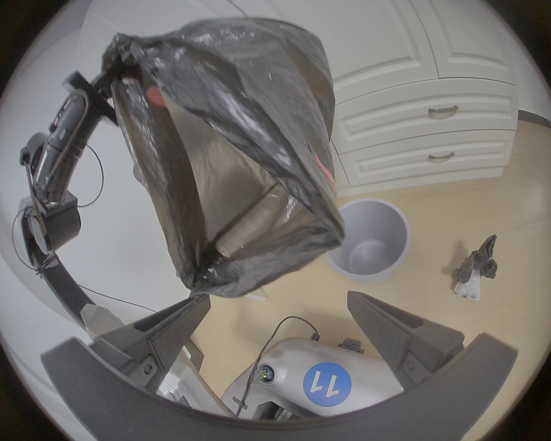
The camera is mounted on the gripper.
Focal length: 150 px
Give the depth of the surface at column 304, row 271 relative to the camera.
I'd say 64.8 cm.

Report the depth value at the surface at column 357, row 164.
52.7 cm.

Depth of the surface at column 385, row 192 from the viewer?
58.8 cm.

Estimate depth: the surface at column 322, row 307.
51.1 cm or so.

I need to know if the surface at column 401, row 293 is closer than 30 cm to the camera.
No.

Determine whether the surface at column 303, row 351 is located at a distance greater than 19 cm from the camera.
Yes.

